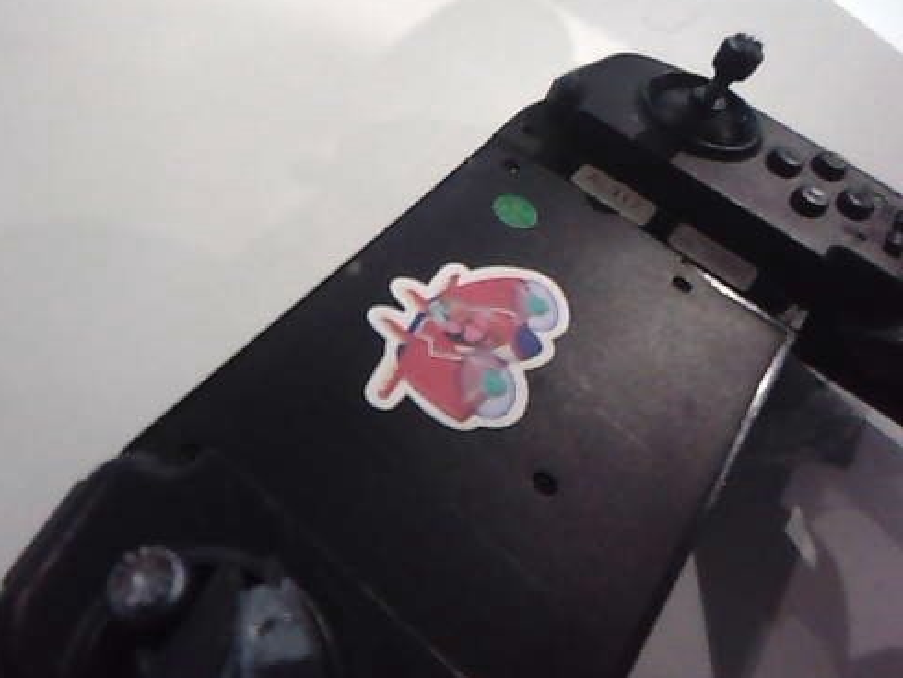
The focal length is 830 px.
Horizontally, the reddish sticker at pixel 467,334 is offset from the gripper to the right.
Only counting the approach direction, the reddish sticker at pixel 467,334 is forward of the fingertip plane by 69 mm.
